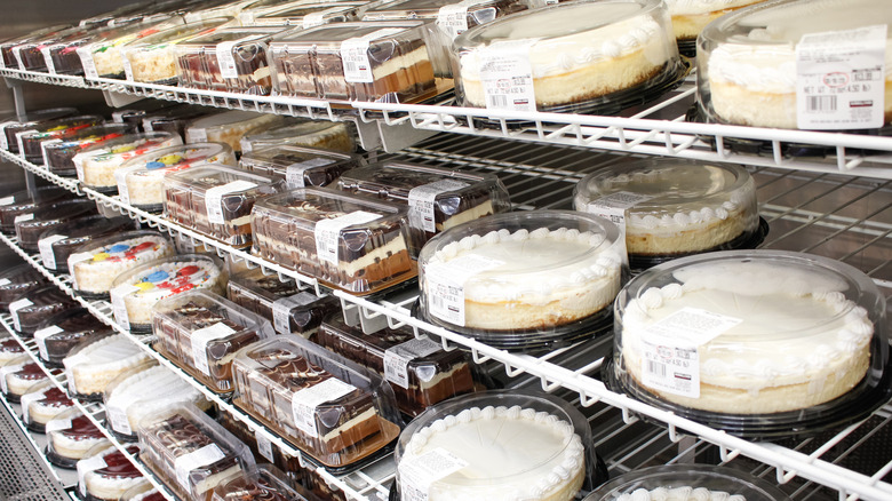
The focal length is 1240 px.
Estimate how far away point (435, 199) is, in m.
2.055
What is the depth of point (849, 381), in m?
1.348
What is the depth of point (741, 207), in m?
1.767
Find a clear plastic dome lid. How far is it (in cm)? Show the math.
Position in the image: (749, 335)
Edges: (614, 340), (884, 333)
Size in the image = √((884 − 614)² + (340 − 333)²) = 270 px
Physical size ≈ 30.4 cm
Distance from the camera = focal length × physical size / size in the image = 1240 × 30.4 / 270 = 139.6 cm
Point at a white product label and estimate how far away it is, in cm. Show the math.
Position in the image: (841, 79)
Edges: (821, 129), (861, 28)
Size in the image = √((861 − 821)² + (129 − 28)²) = 109 px
Physical size ≈ 10.6 cm
Distance from the camera = focal length × physical size / size in the image = 1240 × 10.6 / 109 = 120.6 cm
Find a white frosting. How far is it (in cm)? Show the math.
Position in the image: (769, 326)
Edges: (627, 308), (871, 335)
Size in the image = √((871 − 627)² + (335 − 308)²) = 245 px
Physical size ≈ 28.1 cm
Distance from the camera = focal length × physical size / size in the image = 1240 × 28.1 / 245 = 142.2 cm
